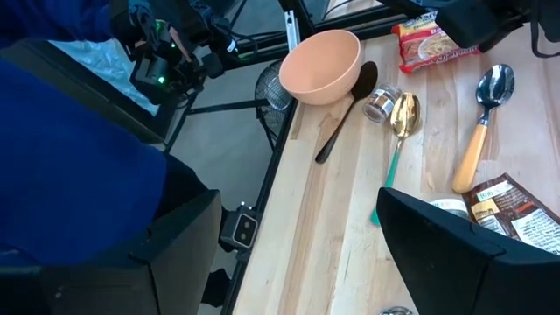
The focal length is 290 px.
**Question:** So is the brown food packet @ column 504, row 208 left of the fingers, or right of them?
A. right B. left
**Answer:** A. right

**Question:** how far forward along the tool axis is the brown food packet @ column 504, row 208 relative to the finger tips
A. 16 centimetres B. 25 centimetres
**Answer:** A. 16 centimetres

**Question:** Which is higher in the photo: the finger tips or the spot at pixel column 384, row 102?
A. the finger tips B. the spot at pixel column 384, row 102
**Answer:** B. the spot at pixel column 384, row 102

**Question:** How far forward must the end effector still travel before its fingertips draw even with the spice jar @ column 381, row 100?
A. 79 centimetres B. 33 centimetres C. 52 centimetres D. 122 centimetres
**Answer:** B. 33 centimetres

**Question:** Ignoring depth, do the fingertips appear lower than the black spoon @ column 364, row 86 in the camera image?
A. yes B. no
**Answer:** A. yes

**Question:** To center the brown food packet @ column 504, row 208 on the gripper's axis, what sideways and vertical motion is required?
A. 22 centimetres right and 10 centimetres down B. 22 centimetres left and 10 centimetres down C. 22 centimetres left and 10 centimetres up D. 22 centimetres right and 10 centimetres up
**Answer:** A. 22 centimetres right and 10 centimetres down

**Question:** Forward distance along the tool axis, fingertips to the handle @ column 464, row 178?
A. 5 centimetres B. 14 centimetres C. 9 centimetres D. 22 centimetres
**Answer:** D. 22 centimetres

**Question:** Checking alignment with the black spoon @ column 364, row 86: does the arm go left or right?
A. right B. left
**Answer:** A. right

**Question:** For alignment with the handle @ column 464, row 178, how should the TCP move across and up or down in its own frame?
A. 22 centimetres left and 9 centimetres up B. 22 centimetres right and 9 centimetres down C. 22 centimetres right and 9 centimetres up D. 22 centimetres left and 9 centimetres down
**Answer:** B. 22 centimetres right and 9 centimetres down

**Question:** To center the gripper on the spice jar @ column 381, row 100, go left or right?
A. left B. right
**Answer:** B. right

